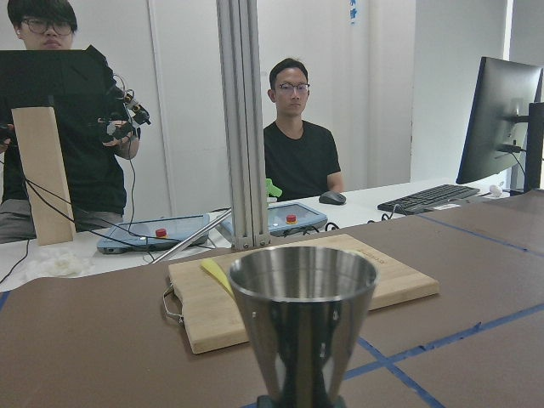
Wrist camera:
**Question:** does the camera sit more than 60 centimeters from point (126, 354)
**Answer:** No

**Question:** depth from camera for point (252, 121)
Use centimetres.
**Answer:** Roughly 67.8 centimeters

**Question:** How far away from the viewer does point (387, 19) sit (centimetres)?
**Answer:** Roughly 240.2 centimeters

